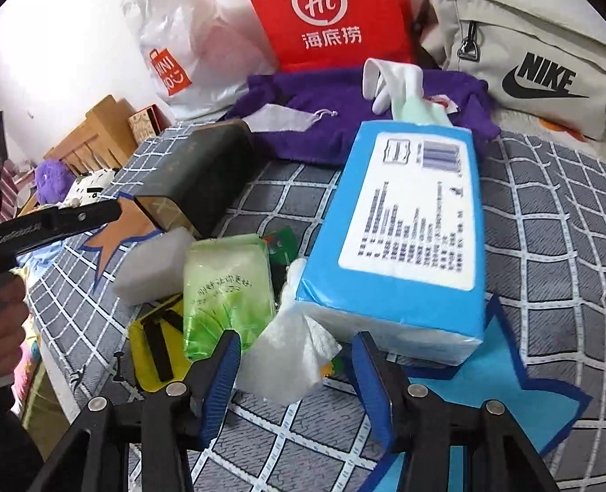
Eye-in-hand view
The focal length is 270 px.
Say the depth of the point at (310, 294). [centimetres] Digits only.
12.3
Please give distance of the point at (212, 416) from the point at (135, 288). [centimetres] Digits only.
17.4
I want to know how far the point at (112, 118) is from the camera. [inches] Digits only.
28.6
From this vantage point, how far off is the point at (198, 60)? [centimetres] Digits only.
35.0
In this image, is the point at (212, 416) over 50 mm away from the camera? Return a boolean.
True
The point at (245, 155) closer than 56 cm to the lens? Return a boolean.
True
